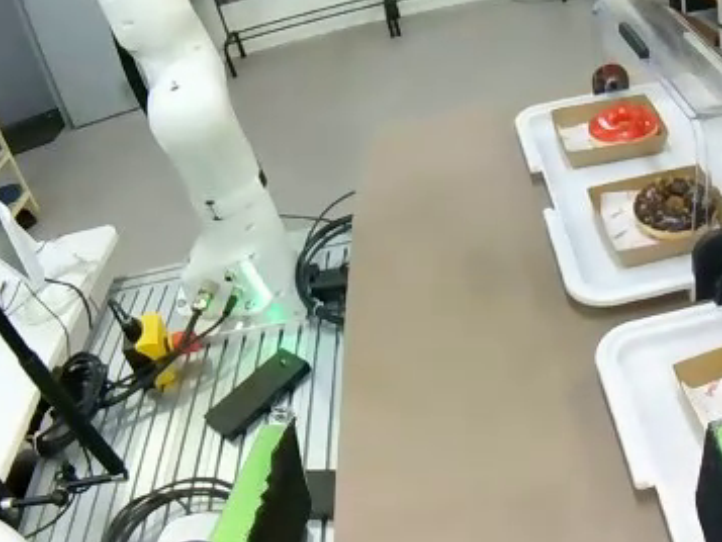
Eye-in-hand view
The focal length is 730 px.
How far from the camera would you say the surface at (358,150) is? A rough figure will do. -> About 289 cm.
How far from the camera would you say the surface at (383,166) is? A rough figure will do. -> About 108 cm.
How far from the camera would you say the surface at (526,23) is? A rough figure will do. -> About 357 cm.
